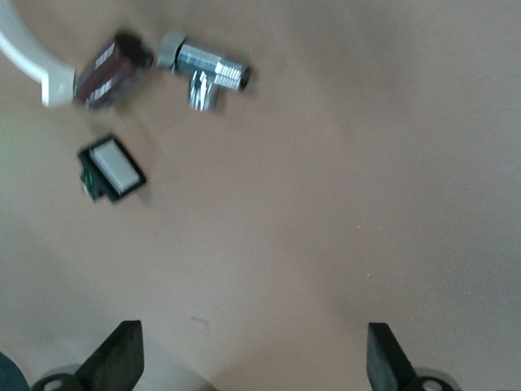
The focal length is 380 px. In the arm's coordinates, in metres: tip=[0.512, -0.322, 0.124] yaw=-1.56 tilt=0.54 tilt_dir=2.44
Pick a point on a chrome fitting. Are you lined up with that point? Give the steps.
Chrome fitting: at (206, 64)
Spot straight below the gripper: (330, 204)
Offset right in the image: about -0.078 m
Offset up in the image: about 0.095 m
Image right, in the arm's axes = (cos(yaw), sin(yaw)) = (cos(-1.56), sin(-1.56)) = (0.011, -1.000)
Image up, in the arm's axes = (-sin(yaw), cos(yaw)) = (1.000, 0.011)
Move = offset right * image right + offset up * image up = -0.078 * (0.011, -1.000) + 0.095 * (1.000, 0.011) = (0.094, 0.079) m
Goal = tip + move = (0.512, -0.322) + (0.094, 0.079) = (0.606, -0.243) m
Distance to move = sqrt(0.094^2 + 0.079^2) = 0.123 m
Lined up (within 0.02 m)? 0.123 >= 0.02, so no
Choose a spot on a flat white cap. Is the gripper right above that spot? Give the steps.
Flat white cap: at (111, 167)
Spot straight below the gripper: (330, 204)
Offset right in the image: about -0.178 m
Offset up in the image: about 0.011 m
Image right, in the arm's axes = (cos(yaw), sin(yaw)) = (cos(-1.56), sin(-1.56)) = (0.011, -1.000)
Image up, in the arm's axes = (-sin(yaw), cos(yaw)) = (1.000, 0.011)
Move = offset right * image right + offset up * image up = -0.178 * (0.011, -1.000) + 0.011 * (1.000, 0.011) = (0.009, 0.178) m
Goal = tip + move = (0.512, -0.322) + (0.009, 0.178) = (0.521, -0.144) m
Distance to move = sqrt(0.009^2 + 0.178^2) = 0.178 m
Lined up (within 0.02 m)? 0.178 >= 0.02, so no
